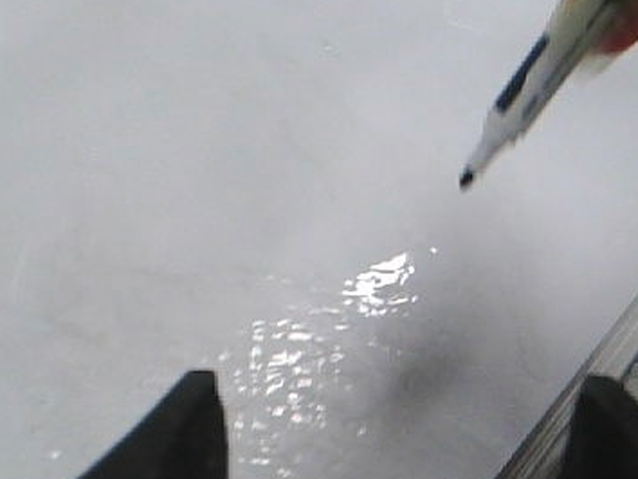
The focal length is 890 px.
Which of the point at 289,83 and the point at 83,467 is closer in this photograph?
the point at 83,467

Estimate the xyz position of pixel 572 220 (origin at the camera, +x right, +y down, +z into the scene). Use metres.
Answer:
(0.143, -0.010, 0.493)

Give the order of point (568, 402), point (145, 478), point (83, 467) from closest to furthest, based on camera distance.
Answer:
point (145, 478) < point (83, 467) < point (568, 402)

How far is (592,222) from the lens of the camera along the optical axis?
0.502 metres

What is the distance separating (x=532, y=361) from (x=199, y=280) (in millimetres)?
177

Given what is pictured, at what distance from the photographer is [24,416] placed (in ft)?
0.981

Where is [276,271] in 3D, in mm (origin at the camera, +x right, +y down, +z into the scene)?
(-17, 13, 373)

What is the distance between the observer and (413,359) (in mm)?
394

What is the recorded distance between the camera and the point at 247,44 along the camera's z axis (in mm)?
411

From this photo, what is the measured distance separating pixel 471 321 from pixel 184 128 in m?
0.161

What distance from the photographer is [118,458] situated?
0.298 ft

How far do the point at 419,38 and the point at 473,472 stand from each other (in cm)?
23.1

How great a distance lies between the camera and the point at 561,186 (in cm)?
49.9

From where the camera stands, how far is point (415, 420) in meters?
0.382

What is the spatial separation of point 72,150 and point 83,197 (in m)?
0.019

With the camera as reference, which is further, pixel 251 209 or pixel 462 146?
pixel 462 146

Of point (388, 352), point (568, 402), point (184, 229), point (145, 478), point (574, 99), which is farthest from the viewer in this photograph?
point (574, 99)

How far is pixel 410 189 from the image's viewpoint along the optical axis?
0.433 metres

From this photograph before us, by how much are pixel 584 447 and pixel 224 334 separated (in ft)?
0.831

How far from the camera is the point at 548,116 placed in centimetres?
52.0

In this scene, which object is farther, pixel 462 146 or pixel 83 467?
pixel 462 146

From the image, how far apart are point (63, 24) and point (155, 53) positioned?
0.038m

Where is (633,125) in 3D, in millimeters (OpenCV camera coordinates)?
(206, -75, 565)
